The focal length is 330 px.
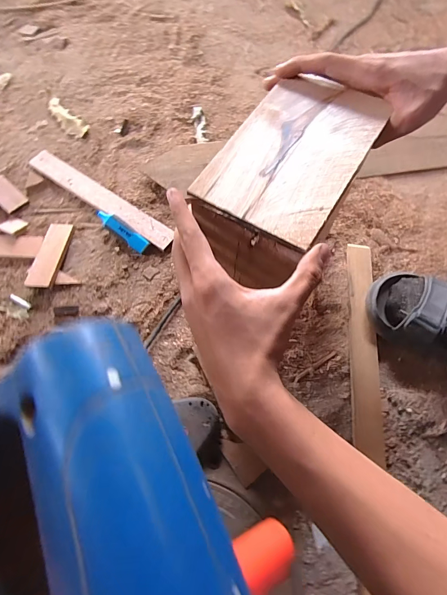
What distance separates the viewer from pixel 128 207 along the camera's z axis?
55.0 centimetres

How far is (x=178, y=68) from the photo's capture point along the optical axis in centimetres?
71.6

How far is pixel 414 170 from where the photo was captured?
0.604m

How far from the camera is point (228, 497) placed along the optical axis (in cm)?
37.2

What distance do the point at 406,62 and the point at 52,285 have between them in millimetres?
503

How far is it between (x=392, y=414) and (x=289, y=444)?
0.986 ft

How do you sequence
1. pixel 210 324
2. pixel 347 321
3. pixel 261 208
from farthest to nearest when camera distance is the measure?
1. pixel 347 321
2. pixel 261 208
3. pixel 210 324

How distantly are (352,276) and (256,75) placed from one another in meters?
0.485

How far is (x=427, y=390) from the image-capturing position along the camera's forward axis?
18.55 inches

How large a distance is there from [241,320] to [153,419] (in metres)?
0.168

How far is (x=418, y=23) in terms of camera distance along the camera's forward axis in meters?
0.806

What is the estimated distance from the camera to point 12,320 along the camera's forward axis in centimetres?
48.1

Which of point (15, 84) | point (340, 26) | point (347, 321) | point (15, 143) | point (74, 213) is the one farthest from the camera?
point (340, 26)

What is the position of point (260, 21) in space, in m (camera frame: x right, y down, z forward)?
(0.087, -0.648, 0.783)

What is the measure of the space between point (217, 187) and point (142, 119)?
0.465 m

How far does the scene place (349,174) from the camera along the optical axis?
291 mm

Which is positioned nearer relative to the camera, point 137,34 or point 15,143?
point 15,143

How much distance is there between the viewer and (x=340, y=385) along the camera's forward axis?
465mm

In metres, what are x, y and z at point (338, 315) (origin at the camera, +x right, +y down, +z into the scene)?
(0.172, 0.027, 0.498)

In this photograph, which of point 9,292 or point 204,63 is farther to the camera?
point 204,63

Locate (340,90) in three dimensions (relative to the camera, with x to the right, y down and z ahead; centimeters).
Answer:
(11.7, -20.6, 33.2)

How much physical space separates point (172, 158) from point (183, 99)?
17.6 cm
